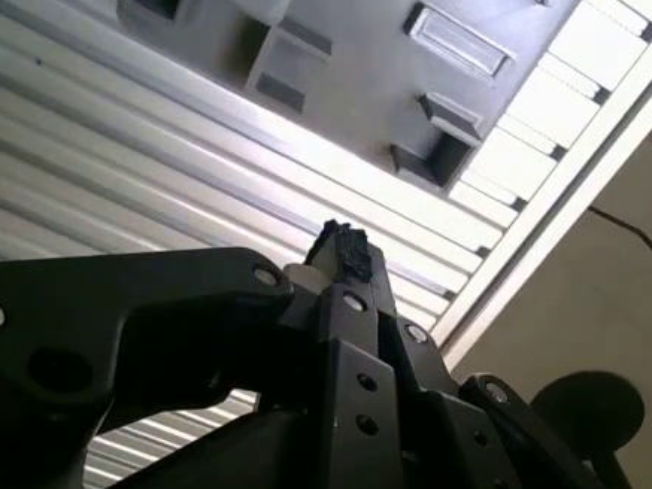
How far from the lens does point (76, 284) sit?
0.269 ft

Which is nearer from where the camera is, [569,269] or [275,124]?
[275,124]

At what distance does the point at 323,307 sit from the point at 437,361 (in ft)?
0.084

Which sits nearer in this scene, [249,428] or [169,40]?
[249,428]

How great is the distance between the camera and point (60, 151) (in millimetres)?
366

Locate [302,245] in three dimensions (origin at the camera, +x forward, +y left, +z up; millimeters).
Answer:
(396, 16, -1)

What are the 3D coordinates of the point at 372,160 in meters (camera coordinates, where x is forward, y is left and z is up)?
(0.363, -0.028, 0.051)

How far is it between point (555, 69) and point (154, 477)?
33.9cm

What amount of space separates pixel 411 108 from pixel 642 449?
163.1 cm

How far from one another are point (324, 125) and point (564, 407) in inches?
55.66

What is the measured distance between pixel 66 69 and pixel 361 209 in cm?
19.3

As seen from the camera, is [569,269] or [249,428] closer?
[249,428]

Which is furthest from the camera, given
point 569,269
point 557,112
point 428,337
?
point 569,269

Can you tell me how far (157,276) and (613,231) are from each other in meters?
1.342

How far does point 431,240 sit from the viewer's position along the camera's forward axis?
395mm

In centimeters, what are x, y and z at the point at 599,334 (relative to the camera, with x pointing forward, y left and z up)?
(140.2, -65.9, -21.8)

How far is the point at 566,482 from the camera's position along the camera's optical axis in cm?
9.5

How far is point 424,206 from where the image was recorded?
38.4 cm

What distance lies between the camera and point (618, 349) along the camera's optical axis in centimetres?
142.5

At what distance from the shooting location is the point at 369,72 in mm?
337

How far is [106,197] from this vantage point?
1.250 ft

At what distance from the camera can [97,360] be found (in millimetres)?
71

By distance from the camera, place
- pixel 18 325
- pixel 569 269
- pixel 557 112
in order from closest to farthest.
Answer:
pixel 18 325 < pixel 557 112 < pixel 569 269
